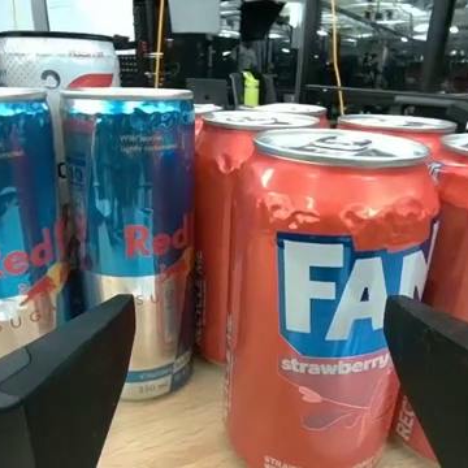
The photo places the slim can at column 130, row 137 at a depth of 0.148 m.
With respect to the fingers, the slim can at column 130, row 137 is located on the left.
Seen from the wrist camera, the slim can at column 130, row 137 sits off the gripper axis vertically, at 0.038 m up.
